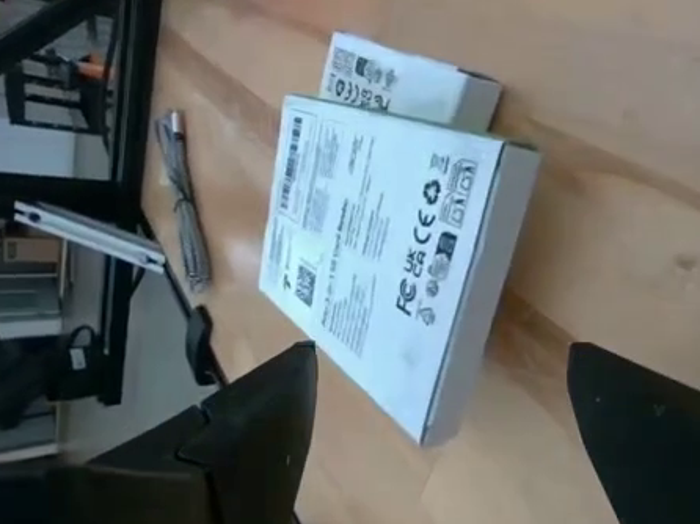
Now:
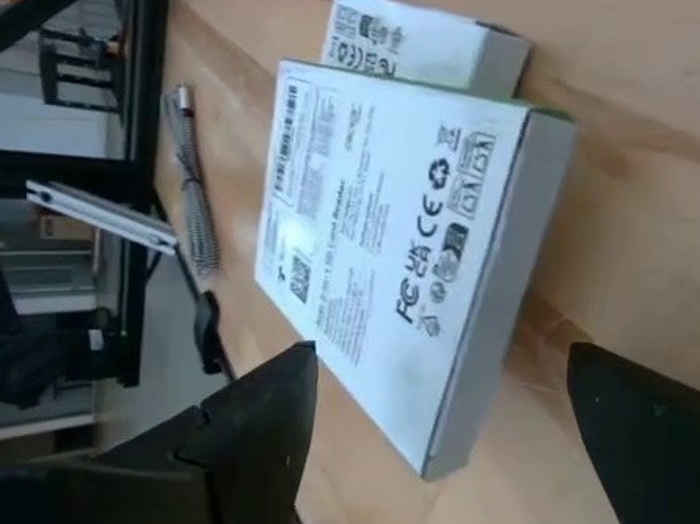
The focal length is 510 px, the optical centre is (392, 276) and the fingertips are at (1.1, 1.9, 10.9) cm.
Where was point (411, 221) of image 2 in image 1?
[409, 232]
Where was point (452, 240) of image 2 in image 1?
[444, 245]
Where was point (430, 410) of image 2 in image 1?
[427, 388]
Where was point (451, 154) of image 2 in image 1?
[441, 176]
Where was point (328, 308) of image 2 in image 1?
[333, 308]
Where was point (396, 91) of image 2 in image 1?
[393, 125]
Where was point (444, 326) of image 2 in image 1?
[438, 316]
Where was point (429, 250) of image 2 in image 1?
[424, 254]
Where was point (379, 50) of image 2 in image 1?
[373, 88]
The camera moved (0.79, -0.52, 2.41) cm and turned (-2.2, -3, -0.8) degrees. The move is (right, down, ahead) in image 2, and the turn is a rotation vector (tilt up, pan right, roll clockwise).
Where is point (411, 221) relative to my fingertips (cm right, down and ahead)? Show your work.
Same point in image 1: (409, 232)
Lens distortion: small
With the camera's turn undone = (409, 232) rotated by (2.2, 3, 0.8) degrees = (437, 212)
Parallax in x = 437 - 411 = 26 px
Pixels from centre = 437 - 392 = 45 px
Depth = (focal length * move right - pixels from centre * move ahead) / parallax = (510 * 0.79 - 45 * 2.41) / 26 = (402.9 - 108.45) / 26 = 294.45 / 26 = 11.3 cm
Right of the camera = (x - centre x) * depth / focal length = (411 - 392) * 11.3 / 510 = 0.4 cm
Down from the camera = (y - centre y) * depth / focal length = (221 - 276) * 11.3 / 510 = -1.2 cm
Offset = (right, down, depth) - fingertips = (0.4, -1.2, 11.3) - (1.1, 1.9, 10.9) = (-0.7, -3.1, 0.4) cm
Would closing now pinch that exact spot? no
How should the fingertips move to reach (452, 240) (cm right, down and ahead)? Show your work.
Same point in image 1: (444, 245)
Lens distortion: small
With the camera's turn undone = (444, 245) rotated by (2.2, 3, 0.8) degrees = (472, 226)
Parallax in x = 472 - 452 = 20 px
Pixels from centre = 472 - 392 = 80 px
Depth = (focal length * move right - pixels from centre * move ahead) / parallax = (510 * 0.79 - 80 * 2.41) / 20 = (402.9 - 192.8) / 20 = 210.1 / 20 = 10.5 cm
Right of the camera = (x - centre x) * depth / focal length = (452 - 392) * 10.5 / 510 = 1.2 cm
Down from the camera = (y - centre y) * depth / focal length = (240 - 276) * 10.5 / 510 = -0.7 cm
Offset = (right, down, depth) - fingertips = (1.2, -0.7, 10.5) - (1.1, 1.9, 10.9) = (0.1, -2.6, -0.4) cm
Would closing now pinch that exact spot? no
